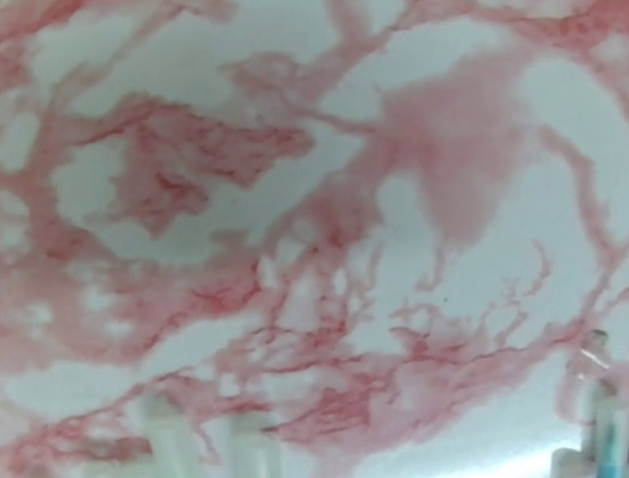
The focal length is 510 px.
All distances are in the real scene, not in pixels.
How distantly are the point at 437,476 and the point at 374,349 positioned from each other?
0.186 ft

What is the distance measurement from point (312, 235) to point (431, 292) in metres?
0.04

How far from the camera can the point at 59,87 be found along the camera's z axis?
0.510 ft

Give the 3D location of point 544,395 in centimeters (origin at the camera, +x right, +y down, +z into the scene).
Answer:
(8.6, 5.7, 16.8)

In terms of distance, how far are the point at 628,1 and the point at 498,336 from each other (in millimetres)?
153

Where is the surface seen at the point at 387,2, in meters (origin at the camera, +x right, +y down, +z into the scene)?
(0.025, -0.082, 0.159)

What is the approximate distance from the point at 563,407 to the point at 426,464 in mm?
58

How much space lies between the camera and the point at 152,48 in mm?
156

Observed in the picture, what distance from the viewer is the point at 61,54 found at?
0.508 ft

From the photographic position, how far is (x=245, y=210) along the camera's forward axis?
6.32 inches

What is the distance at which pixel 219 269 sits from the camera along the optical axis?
16.1cm

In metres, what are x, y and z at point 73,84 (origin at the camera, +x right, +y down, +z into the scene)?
(-0.084, -0.055, 0.156)

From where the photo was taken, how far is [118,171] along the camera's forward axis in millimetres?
158

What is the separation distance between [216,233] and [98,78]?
0.07m

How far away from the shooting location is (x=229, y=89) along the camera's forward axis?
0.16 metres

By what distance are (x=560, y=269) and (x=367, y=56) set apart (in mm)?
101

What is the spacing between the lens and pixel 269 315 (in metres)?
0.16

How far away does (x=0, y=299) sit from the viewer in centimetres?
15.8
